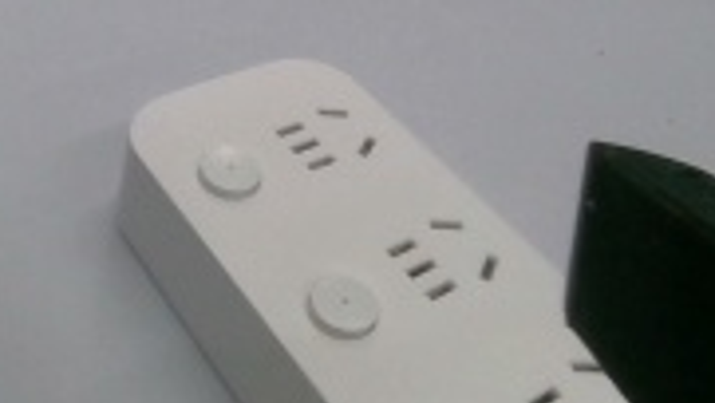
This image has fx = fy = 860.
[request] Which is closer: point column 499, row 69, point column 211, row 266?
[reply] point column 211, row 266
[request] I want to know how far point column 677, row 156 is from the camera. Give it in centimeters. A rough figure will do.
[reply] 29 cm
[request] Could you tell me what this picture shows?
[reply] A white power strip with slotted outlets and round buttons lies on a plain pale surface, with a dark object jutting in from the right.
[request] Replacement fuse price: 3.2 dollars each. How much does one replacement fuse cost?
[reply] One replacement fuse costs 3.2 dollars.
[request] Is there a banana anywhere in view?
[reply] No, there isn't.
[request] In terms of depth, which comes first from the camera: point column 436, row 231 or point column 310, row 385?
[reply] point column 310, row 385
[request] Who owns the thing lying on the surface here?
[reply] The photo can't tell me that.
[request] Given 14 cm, is the strip at column 408, row 329 nearer the camera than that?
[reply] no
